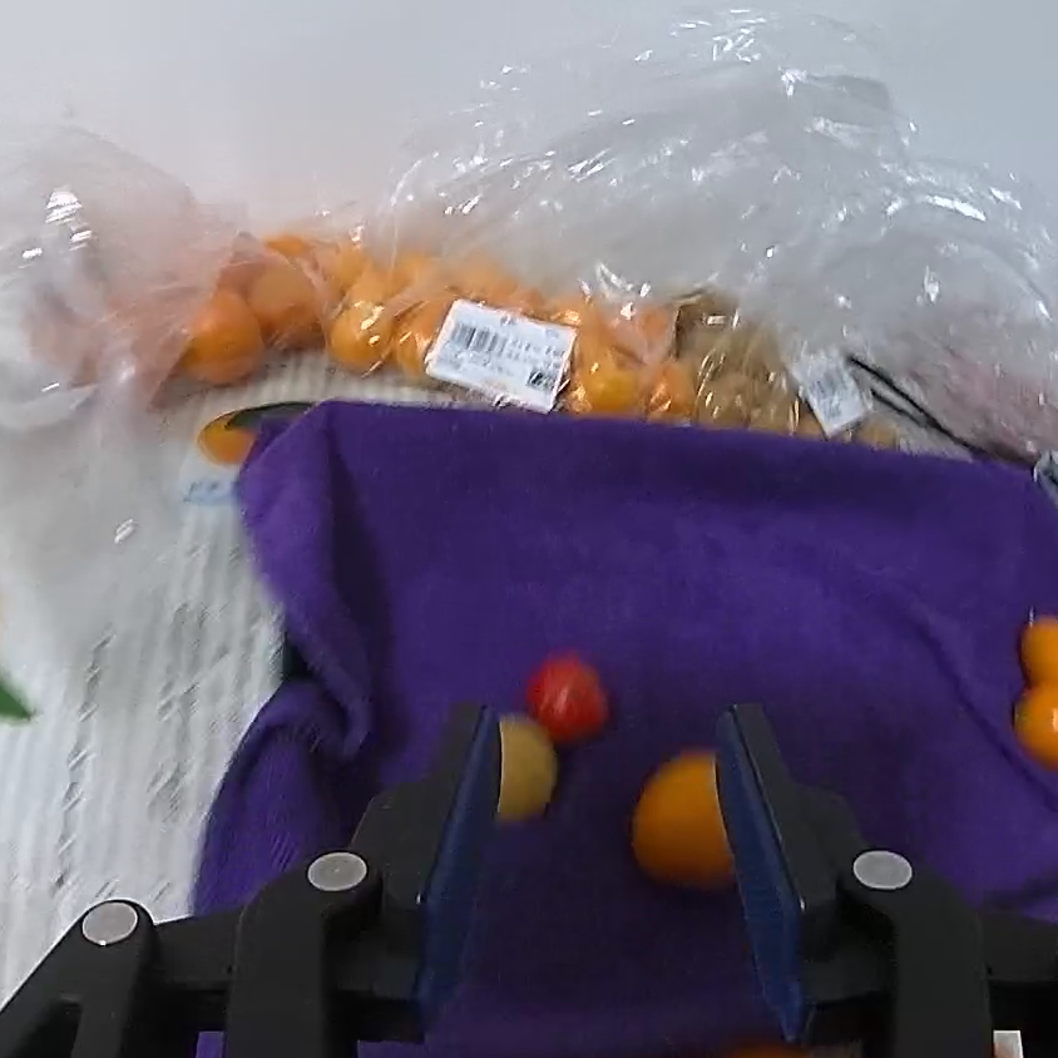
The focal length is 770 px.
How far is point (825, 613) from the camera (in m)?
0.283
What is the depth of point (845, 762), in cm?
23.4
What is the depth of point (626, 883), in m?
0.188
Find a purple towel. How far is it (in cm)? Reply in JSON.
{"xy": [854, 589], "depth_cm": 29.5}
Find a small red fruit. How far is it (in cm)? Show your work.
Location: (568, 697)
Edges: (540, 667), (597, 732)
Size in the image = sqrt((597 - 540)^2 + (732 - 667)^2) = 86 px
Physical size: about 2.4 cm
Depth = focal length * physical size / size in the image = 770 * 2.4 / 86 = 21.5 cm
